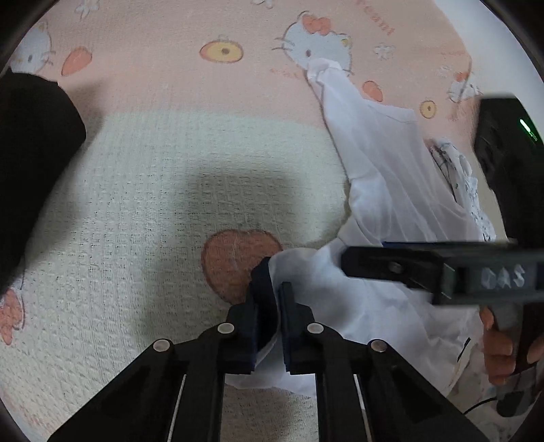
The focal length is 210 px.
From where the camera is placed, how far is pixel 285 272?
4.80 inches

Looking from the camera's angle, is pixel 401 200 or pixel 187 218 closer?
pixel 187 218

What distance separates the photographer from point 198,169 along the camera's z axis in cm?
14.6

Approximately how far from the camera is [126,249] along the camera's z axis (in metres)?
0.107

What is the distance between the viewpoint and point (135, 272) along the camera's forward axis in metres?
0.104

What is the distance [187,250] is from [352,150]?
0.651ft

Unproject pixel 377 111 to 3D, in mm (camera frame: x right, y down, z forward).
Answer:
(197, -219, 300)

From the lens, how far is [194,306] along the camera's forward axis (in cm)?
10.9

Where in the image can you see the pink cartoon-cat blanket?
(170,85)

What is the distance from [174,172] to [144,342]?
11.7 centimetres

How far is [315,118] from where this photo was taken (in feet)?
0.747

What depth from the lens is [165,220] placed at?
12.3 cm

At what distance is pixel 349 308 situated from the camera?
125 mm

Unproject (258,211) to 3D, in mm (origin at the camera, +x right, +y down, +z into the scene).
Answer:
(-8, -14, 148)

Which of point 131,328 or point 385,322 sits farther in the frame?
point 385,322

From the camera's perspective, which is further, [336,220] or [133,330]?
[336,220]

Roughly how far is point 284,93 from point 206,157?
161 mm

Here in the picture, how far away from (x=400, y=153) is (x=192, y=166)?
0.952 feet
